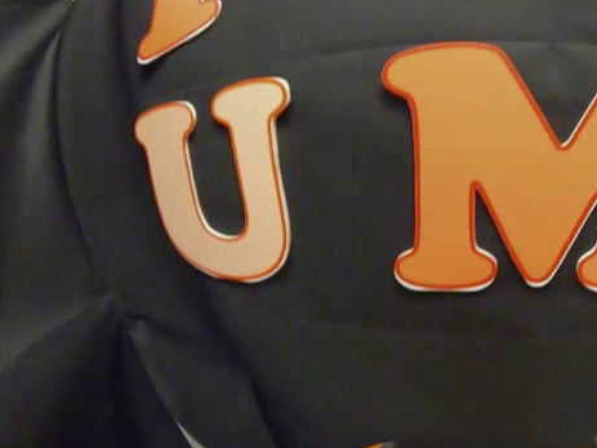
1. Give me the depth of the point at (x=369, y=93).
The point at (x=369, y=93) lies at roughly 43 centimeters from the camera.
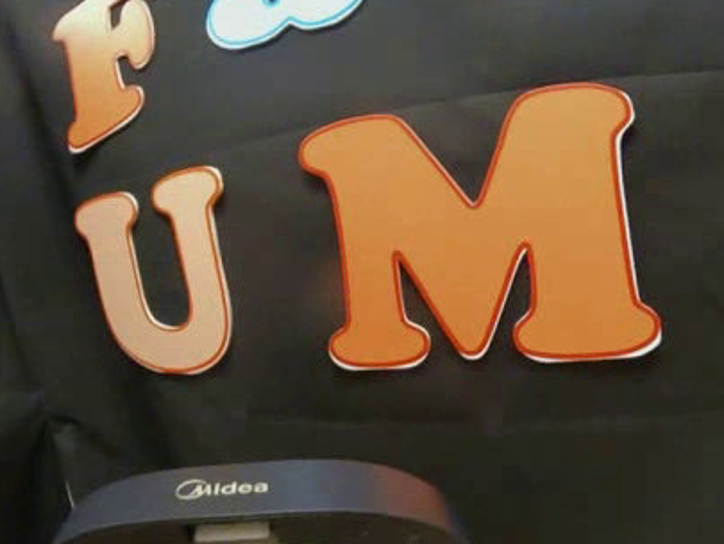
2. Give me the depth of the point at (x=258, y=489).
The point at (x=258, y=489) lies at roughly 20 centimeters from the camera.
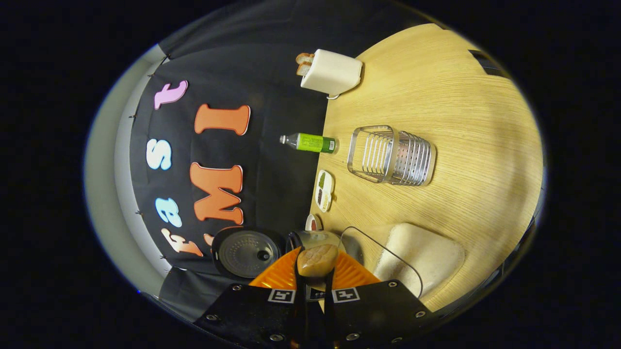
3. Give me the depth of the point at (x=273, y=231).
The point at (x=273, y=231) lies at roughly 46 centimeters from the camera.
